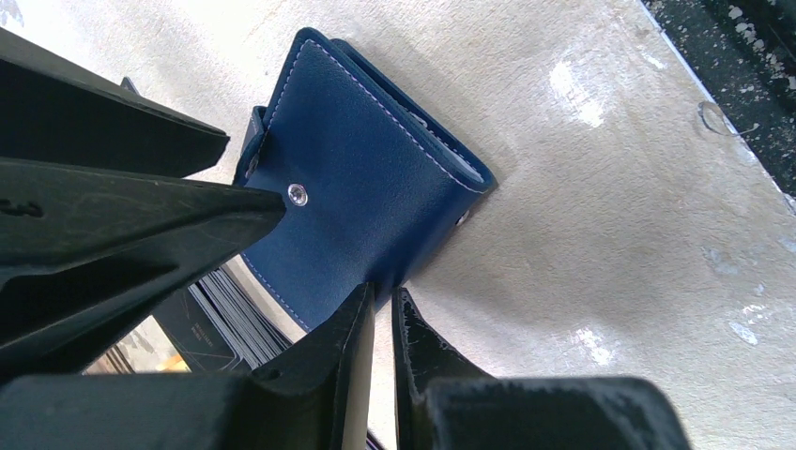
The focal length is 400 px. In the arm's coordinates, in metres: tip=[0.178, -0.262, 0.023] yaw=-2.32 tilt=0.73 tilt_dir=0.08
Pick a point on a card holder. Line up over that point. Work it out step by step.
Card holder: pixel (379, 180)
Going straight down, the gripper lands at: (404, 278)
Error right in the picture ≈ 0.002 m
Error up in the picture ≈ 0.044 m
Picture right, in the arm's axes = (cos(yaw), sin(yaw)) = (cos(-2.32), sin(-2.32)) = (-0.681, -0.732)
Picture up, in the arm's axes = (-sin(yaw), cos(yaw)) = (0.732, -0.681)
Move = error right × picture right + error up × picture up = 0.002 × (-0.681, -0.732) + 0.044 × (0.732, -0.681) = (0.031, -0.031) m
Target = tip + move = (0.178, -0.262) + (0.031, -0.031) = (0.209, -0.293) m
Length of the move = √(0.031² + (-0.031)²) = 0.044 m
Lined up to begin with (within 0.02 m)? 0.044 ≥ 0.02, so no
